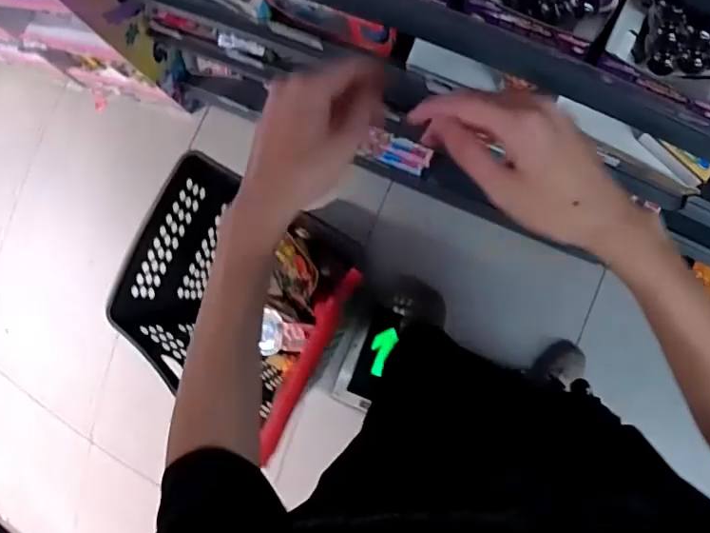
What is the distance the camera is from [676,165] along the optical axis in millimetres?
794

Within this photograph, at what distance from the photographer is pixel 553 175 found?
1.069 ft

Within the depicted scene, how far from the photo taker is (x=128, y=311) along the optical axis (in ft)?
3.734

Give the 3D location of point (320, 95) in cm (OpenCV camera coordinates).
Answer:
(-2.8, -11.6, 39.4)

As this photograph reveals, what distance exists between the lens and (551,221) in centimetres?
33.6

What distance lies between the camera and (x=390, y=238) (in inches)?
58.12

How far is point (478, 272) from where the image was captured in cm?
145.0

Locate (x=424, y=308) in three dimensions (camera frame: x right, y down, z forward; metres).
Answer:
(0.173, 0.105, 1.464)

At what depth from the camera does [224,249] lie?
387 mm

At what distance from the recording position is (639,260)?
0.324m

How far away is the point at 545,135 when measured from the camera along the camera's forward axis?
0.321m
